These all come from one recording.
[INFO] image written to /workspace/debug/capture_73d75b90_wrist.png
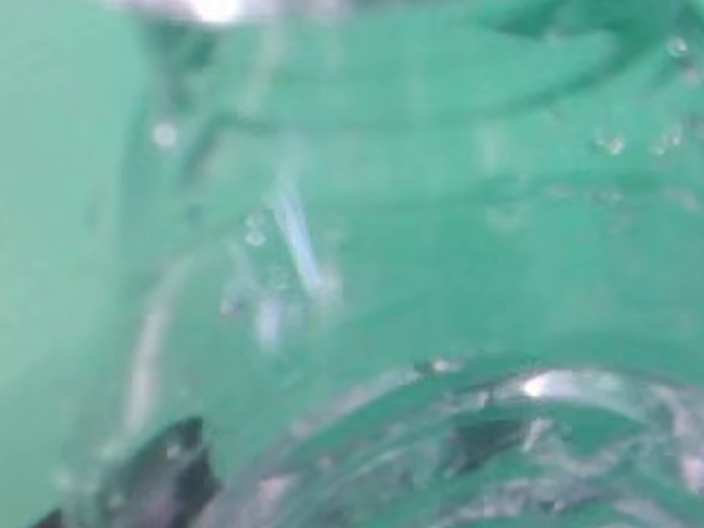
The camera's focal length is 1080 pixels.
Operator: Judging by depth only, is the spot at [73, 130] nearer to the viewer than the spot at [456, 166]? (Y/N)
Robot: N.
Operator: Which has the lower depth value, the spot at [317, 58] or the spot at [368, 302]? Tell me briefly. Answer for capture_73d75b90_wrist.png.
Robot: It looks like the spot at [368, 302] is nearer.
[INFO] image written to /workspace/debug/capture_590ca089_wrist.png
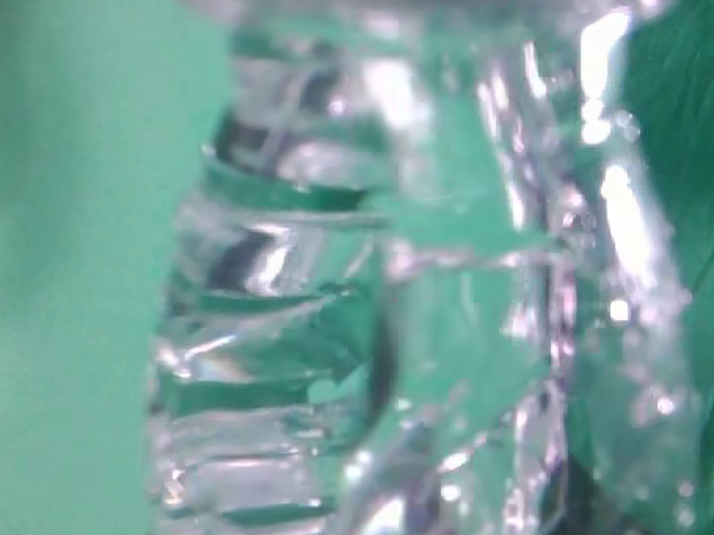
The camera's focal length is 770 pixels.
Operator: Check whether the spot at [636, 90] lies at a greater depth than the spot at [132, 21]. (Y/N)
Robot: Y.
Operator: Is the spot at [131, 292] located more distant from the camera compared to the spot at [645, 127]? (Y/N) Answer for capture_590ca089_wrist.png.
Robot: N.
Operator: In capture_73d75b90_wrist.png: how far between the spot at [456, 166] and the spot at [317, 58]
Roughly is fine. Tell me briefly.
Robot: The distance is about 99 mm.
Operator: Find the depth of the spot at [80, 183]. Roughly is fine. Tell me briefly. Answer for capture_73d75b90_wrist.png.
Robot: Around 359 mm.
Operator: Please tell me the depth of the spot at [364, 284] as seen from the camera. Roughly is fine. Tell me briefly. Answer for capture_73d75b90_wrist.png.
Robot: About 286 mm.
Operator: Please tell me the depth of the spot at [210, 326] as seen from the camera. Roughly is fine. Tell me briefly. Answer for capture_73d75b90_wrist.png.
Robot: That's 286 mm.
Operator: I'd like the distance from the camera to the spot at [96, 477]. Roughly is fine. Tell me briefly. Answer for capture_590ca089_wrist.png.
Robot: Looks like 213 mm.
